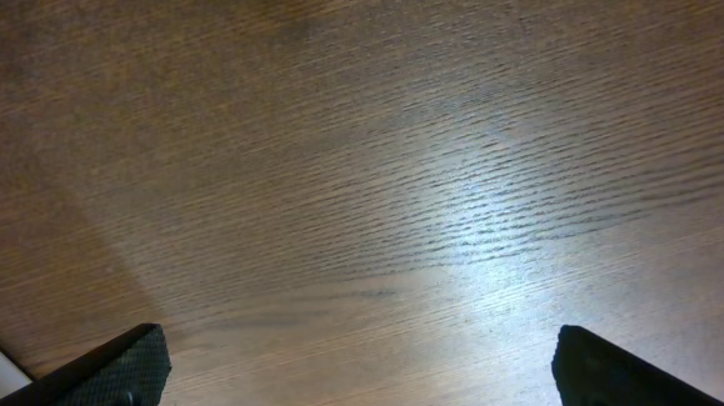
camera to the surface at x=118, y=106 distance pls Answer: It's about 5.5 in away.
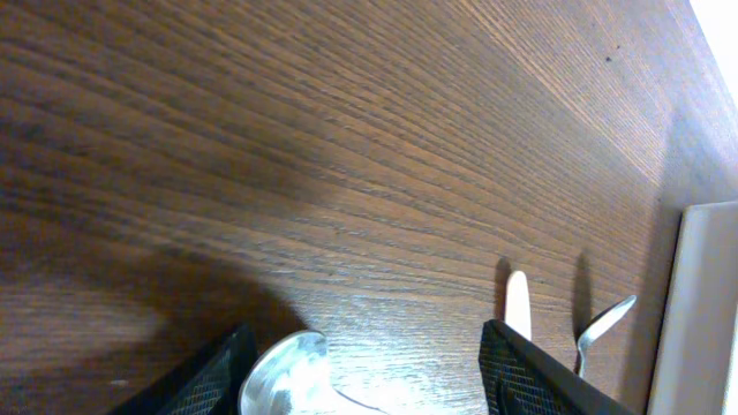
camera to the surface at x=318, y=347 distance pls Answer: It's about 4.3 in away.
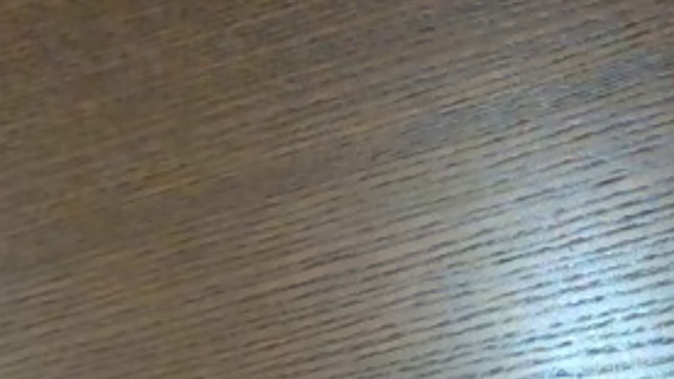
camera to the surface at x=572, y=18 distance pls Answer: It's about 6.0 in away.
